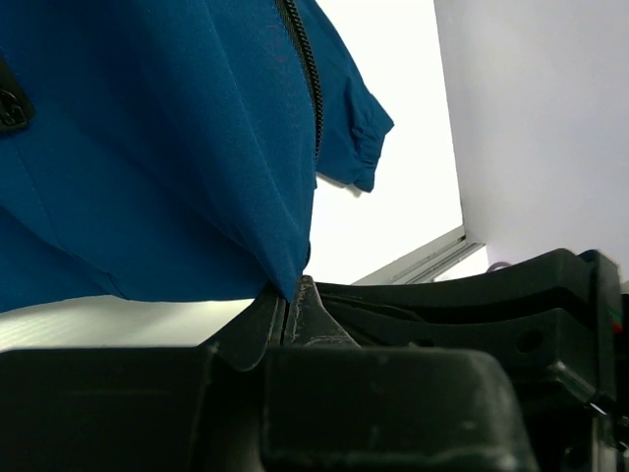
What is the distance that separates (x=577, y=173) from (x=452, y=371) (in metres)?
0.648

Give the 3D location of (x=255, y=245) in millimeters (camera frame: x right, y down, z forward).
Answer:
(-19, 3, 125)

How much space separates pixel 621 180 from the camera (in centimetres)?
51.4

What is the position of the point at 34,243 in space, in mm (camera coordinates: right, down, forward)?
(-154, 5, 199)

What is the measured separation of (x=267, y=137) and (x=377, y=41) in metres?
0.422

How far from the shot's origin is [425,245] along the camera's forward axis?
57.1cm

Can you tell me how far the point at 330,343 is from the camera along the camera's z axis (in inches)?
3.03

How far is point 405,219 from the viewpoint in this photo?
0.530 m

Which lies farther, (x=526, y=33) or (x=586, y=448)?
(x=526, y=33)

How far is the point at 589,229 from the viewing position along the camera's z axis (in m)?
0.557

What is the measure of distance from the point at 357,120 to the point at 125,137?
0.993 feet

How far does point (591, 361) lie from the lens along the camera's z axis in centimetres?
9.7

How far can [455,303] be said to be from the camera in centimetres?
12.9

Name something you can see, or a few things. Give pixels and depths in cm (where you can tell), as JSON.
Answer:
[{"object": "sleeve cuff", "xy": [359, 148], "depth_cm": 43.1}, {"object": "dark central zipper", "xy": [309, 70]}, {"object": "hem", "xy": [287, 284], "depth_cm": 11.8}]

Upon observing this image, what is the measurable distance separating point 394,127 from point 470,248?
0.279 metres

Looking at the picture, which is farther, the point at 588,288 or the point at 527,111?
the point at 527,111

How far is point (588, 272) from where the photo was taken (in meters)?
0.121

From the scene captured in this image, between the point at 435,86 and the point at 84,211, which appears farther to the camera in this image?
the point at 435,86
